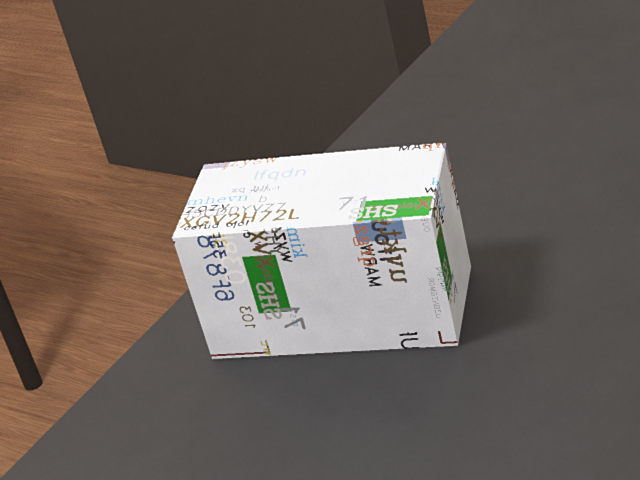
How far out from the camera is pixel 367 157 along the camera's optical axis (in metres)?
0.730

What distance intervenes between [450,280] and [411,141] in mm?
186

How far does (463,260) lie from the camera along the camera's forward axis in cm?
74.8

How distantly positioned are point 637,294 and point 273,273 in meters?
0.173

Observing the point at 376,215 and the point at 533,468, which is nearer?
the point at 533,468

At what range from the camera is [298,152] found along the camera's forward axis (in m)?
2.440

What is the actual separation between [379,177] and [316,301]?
6.6 centimetres

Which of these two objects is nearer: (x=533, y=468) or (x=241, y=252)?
(x=533, y=468)

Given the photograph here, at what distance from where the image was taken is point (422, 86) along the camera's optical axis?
93.2 cm

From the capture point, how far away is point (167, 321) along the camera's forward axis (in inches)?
30.97

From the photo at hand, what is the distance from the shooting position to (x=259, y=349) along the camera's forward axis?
0.742 meters

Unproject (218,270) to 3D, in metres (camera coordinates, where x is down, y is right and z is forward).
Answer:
(0.014, -0.048, 0.717)

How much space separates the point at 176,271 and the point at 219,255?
1702 mm

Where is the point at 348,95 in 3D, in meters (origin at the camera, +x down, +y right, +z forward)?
(-0.219, 0.043, 2.303)

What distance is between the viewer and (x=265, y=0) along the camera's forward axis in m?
2.282

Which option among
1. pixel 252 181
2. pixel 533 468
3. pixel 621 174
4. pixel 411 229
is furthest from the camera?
pixel 621 174

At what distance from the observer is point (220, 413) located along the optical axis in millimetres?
716
